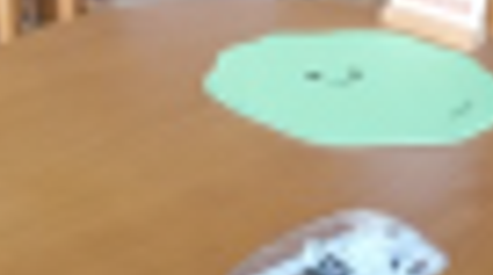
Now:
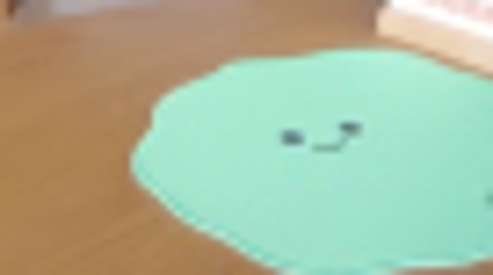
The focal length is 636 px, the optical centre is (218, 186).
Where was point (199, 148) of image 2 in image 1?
[250, 78]
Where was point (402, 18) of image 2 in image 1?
[399, 12]
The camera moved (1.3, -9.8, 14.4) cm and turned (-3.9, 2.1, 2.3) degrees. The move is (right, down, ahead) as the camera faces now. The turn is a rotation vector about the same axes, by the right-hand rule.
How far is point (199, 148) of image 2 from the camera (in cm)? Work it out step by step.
In image 1: (250, 78)
Lens distortion: small
With the camera's turn undone = (250, 78) rotated by (3.9, -2.1, -2.3) degrees = (222, 32)
Disparity in y = 32 − 148 = -116 px
Pixels from centre = 32 − 186 = -154 px
Depth = (focal length × move down − pixels from centre × move ahead) / disparity = (636 × (-9.8) − (-154) × 14.4) / (-116) = (-6232.8 − (-2217.6)) / (-116) = -4015.2 / (-116) = 34.6 cm
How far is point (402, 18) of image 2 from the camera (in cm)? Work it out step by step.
In image 1: (399, 12)
Lens distortion: too large to triangulate
Estimated depth ≈ 46.9 cm
